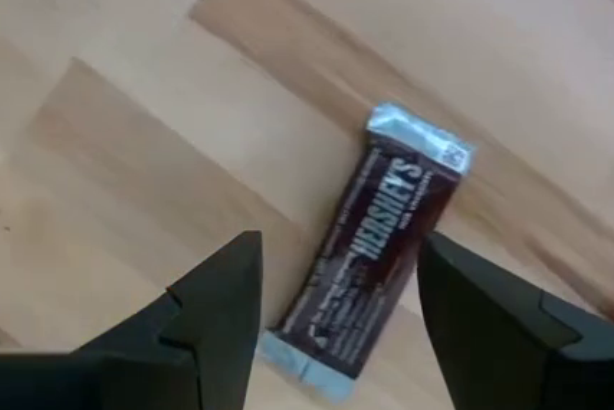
How far do I need to slide sideways to line up with the single dark brown candy bar (centimetres)? A rough figure will do. Answer in JSON. Positive means right.

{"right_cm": 1}

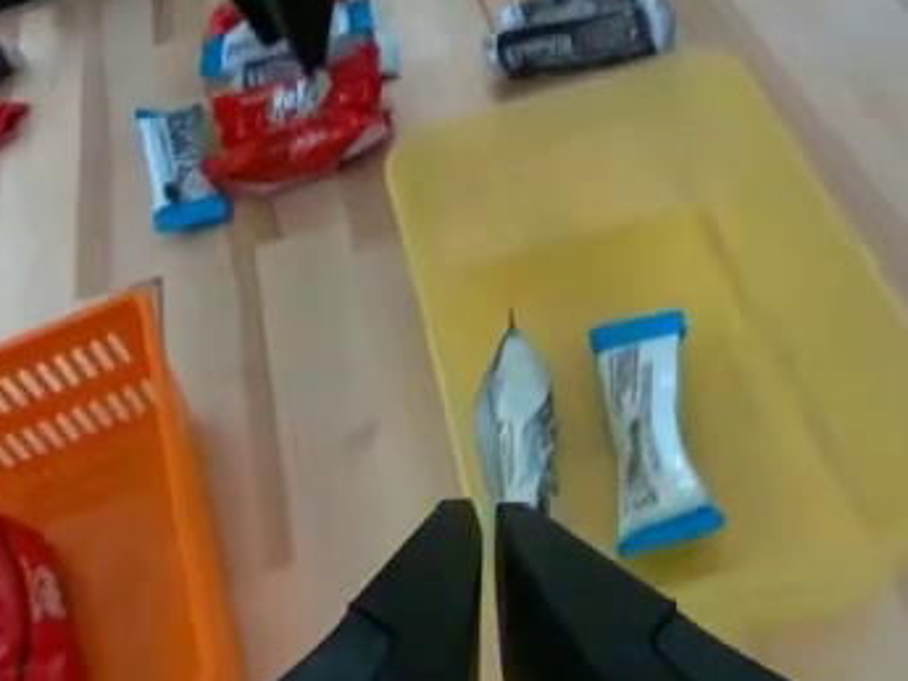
How far do I need to slide sideways to line up with the red bar at (14, 606) (centimetres)? A rough figure will do. Answer in JSON. Use signs: + is right.

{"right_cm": -14}

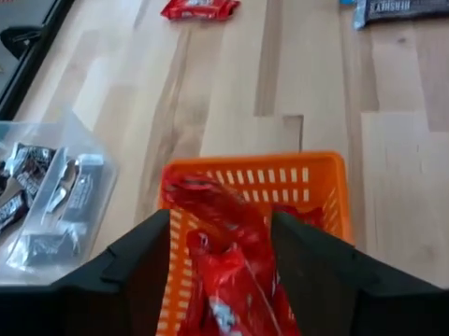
How far do I need to slide sideways to line up with the orange bin at (303, 173) (centimetres)? A rough figure will do. Answer in JSON. Count right as positive.

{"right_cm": 6}

